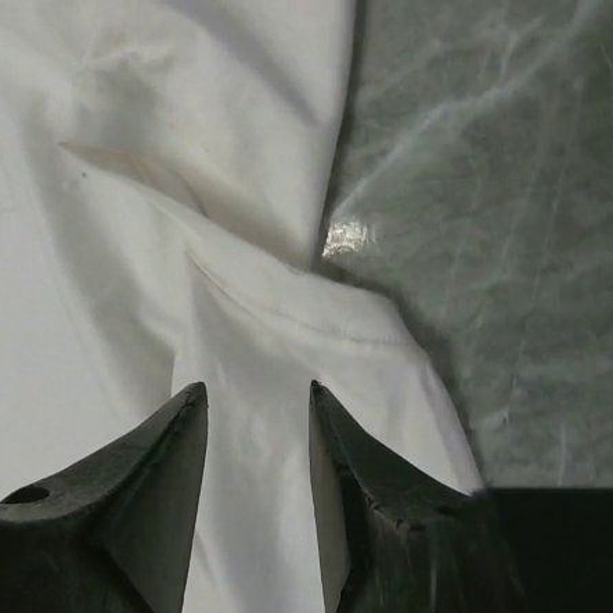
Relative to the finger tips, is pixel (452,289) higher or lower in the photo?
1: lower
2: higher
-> 2
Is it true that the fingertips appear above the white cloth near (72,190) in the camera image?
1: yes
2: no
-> 2
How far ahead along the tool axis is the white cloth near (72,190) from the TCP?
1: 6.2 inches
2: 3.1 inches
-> 1
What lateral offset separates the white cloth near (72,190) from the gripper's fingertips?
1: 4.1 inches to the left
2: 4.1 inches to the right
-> 1
